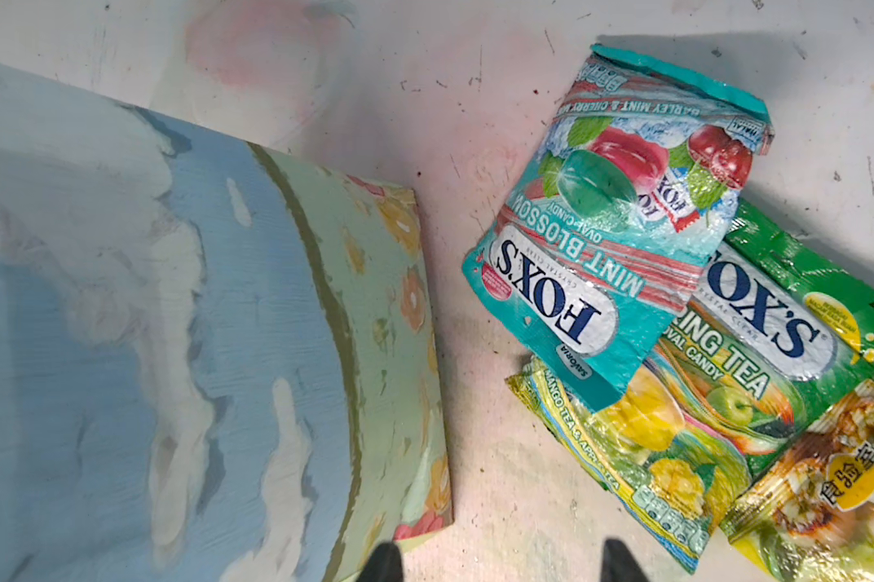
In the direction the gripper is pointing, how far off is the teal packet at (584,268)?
The teal packet at (584,268) is 19.1 centimetres ahead.
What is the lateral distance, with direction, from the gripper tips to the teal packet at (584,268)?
I'd say 5.0 centimetres right.
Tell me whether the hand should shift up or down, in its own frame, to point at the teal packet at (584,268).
You'd move down.
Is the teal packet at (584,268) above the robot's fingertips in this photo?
Yes.
